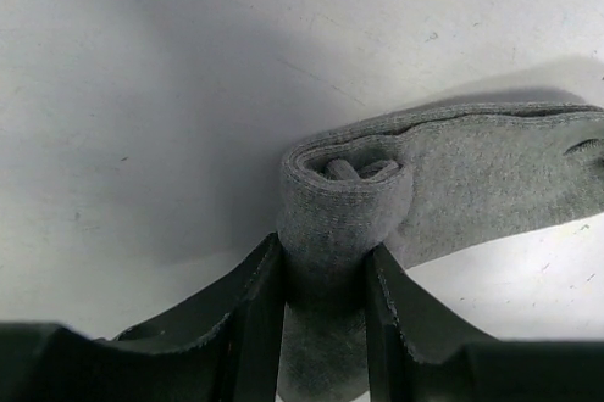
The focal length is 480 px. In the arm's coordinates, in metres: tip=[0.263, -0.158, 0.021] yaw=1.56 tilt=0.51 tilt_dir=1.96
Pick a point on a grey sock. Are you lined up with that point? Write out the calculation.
Grey sock: pixel (494, 180)
Going straight down, the gripper lands at: (327, 246)
Offset right in the picture ≈ 0.072 m
Offset up in the picture ≈ -0.004 m
Picture right, in the arm's axes = (cos(yaw), sin(yaw)) = (cos(1.56), sin(1.56)) = (0.011, 1.000)
Picture up, in the arm's axes = (-sin(yaw), cos(yaw)) = (-1.000, 0.011)
Move = offset right × picture right + offset up × picture up = 0.072 × (0.011, 1.000) + (-0.004) × (-1.000, 0.011) = (0.005, 0.072) m
Goal = tip + move = (0.263, -0.158) + (0.005, 0.072) = (0.268, -0.086) m
Length of the move = √(0.005² + 0.072²) = 0.072 m
Lined up (within 0.02 m)? 0.072 ≥ 0.02, so no
